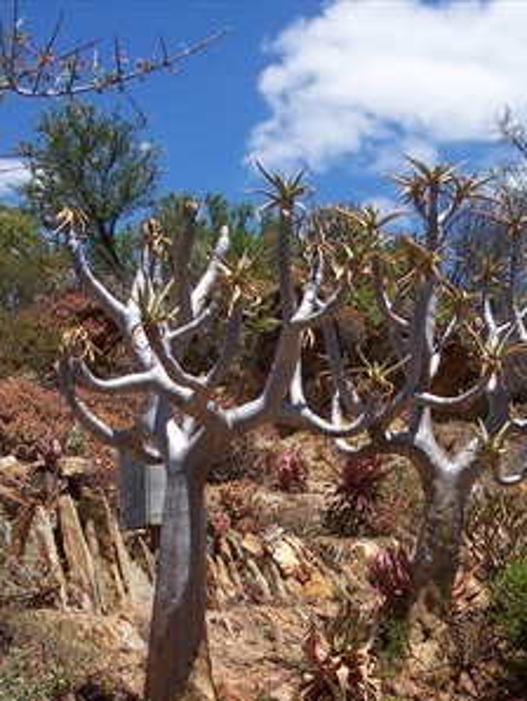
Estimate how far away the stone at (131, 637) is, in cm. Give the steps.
Endpoints: (118, 617), (136, 652)
Physical span ≈ 29.6 cm
Span in the image = sqrt((136 - 118)^2 + (652 - 617)^2) = 39 px
Focal length ≈ 1250 px
Depth = focal length * physical span / span in the image = 1250 * 29.6 / 39 = 948.7 cm
